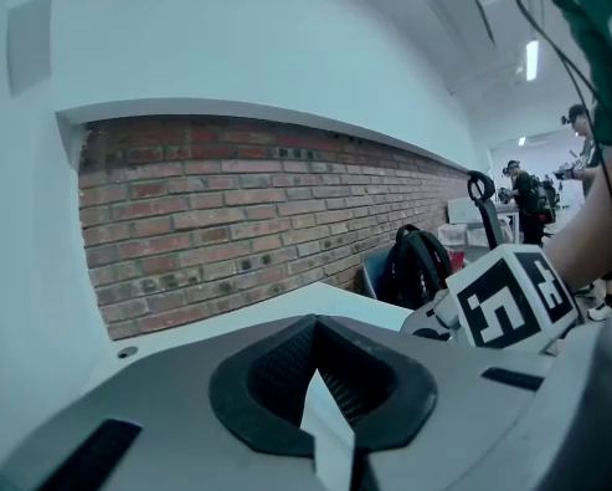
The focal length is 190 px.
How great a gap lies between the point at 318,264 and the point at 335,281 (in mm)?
133

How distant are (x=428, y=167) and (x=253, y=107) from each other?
5.339ft

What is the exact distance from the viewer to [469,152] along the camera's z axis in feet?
6.99

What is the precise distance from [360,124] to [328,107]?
19.4 cm

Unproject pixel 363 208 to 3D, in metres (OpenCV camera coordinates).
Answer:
(0.303, -0.195, 0.952)

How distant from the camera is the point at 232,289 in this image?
0.63 m

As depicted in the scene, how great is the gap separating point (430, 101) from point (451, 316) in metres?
2.15

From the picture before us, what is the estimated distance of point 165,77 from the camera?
1.098 ft

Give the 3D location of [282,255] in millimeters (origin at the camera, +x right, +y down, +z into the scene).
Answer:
(-91, 39, 721)

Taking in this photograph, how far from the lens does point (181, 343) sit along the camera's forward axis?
43.9cm

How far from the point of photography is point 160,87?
0.34 m

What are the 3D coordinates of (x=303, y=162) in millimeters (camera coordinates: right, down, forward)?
(-12, -356, 753)

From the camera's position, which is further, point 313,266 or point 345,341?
point 313,266

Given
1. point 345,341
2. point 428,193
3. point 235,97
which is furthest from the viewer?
point 428,193

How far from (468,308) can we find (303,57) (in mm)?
956

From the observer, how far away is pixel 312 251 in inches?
31.18

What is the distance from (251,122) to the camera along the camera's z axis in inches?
24.49

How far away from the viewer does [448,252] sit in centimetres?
134.9

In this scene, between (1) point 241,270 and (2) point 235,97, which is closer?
(2) point 235,97

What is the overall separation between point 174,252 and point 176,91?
47.9cm

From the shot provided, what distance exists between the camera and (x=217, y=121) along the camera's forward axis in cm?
55.7

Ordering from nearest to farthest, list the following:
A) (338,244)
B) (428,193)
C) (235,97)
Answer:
(235,97) < (338,244) < (428,193)

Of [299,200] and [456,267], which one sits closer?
[299,200]
